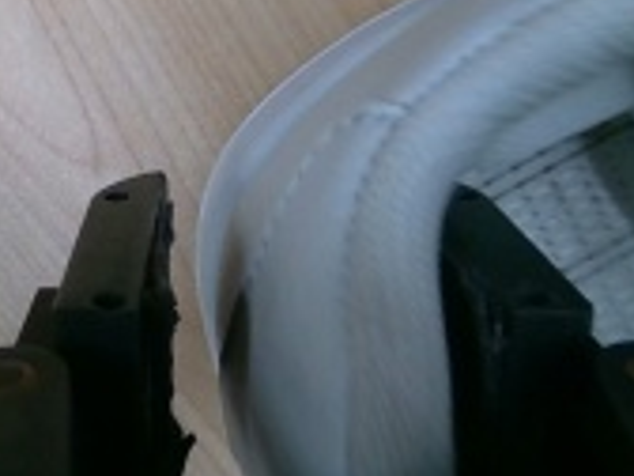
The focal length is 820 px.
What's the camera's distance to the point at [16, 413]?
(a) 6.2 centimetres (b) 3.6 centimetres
a

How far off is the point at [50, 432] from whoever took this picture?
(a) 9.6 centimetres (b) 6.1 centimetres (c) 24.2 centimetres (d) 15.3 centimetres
b

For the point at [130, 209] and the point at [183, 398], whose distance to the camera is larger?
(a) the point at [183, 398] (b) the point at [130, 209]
a

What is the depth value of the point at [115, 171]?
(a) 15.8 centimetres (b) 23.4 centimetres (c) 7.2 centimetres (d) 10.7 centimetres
a

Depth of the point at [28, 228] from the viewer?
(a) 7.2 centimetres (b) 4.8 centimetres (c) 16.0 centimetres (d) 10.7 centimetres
c

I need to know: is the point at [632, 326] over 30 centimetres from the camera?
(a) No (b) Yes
a

